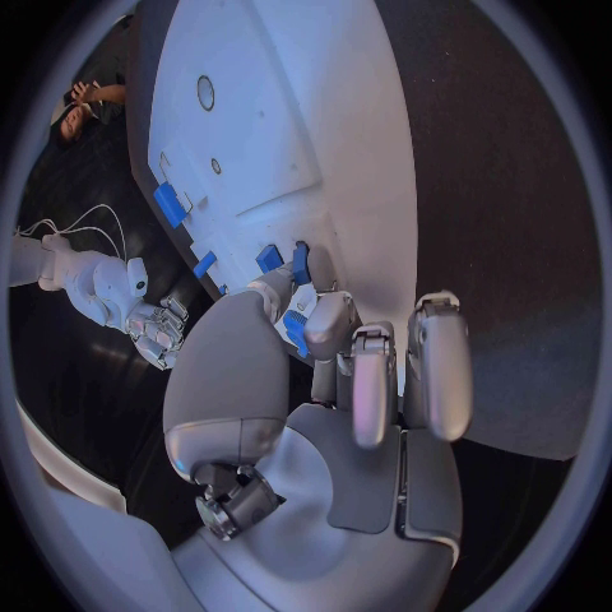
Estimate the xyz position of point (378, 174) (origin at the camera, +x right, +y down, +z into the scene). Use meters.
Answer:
(0.032, -0.050, 0.069)

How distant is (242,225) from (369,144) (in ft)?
0.456

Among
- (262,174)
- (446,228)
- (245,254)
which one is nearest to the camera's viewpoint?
(446,228)

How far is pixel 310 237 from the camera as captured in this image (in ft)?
0.379

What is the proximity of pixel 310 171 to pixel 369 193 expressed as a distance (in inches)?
1.30

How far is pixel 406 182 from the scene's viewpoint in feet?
0.209

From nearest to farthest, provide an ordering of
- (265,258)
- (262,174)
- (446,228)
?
(446,228) → (262,174) → (265,258)

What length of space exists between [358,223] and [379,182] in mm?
24

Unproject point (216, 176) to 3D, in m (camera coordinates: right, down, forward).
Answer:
(-0.084, -0.095, 0.128)

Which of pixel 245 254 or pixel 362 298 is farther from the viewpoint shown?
pixel 245 254

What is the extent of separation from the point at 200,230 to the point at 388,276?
0.912 feet

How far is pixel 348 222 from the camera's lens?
96 millimetres

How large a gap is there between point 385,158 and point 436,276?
0.192 feet

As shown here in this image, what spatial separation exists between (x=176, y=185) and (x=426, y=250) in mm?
248

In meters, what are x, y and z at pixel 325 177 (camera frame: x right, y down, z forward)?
(0.009, -0.056, 0.085)

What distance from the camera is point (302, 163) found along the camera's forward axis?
0.083m

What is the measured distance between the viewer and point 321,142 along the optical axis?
0.072 metres

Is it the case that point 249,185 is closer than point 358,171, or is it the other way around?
point 358,171

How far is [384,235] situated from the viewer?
8.8 cm

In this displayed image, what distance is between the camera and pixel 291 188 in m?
0.096

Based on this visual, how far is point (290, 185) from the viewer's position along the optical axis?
95 mm

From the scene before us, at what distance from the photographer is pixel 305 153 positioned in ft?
0.257

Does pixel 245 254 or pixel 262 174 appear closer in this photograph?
pixel 262 174
